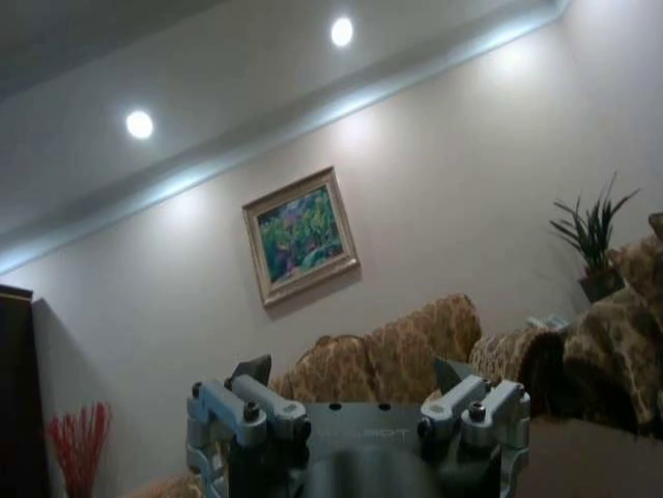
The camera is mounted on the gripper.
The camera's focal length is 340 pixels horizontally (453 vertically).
For this image, determine the depth of the framed painting near (x=300, y=234). Answer in feet. No need to be exact. Format: JSON
Answer:
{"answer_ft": 9}
How far does the camera sit from the spot at pixel (x=342, y=82) in feet? No need to be exact. Format: JSON
Answer:
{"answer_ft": 10}
Next: the spot at pixel (x=180, y=355) or the patterned sofa near (x=388, y=354), which is closer to the camera? Format: JSON
Answer:
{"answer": "patterned sofa near (x=388, y=354)"}
how far away is the framed painting near (x=300, y=234) from the spot at pixel (x=180, y=355)
Answer in feet. No need to be exact. Format: JSON
Answer:
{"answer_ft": 4}
Between the spot at pixel (x=194, y=157) and the plant near (x=591, y=233), what's closest to the camera? Format: JSON
Answer:
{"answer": "plant near (x=591, y=233)"}
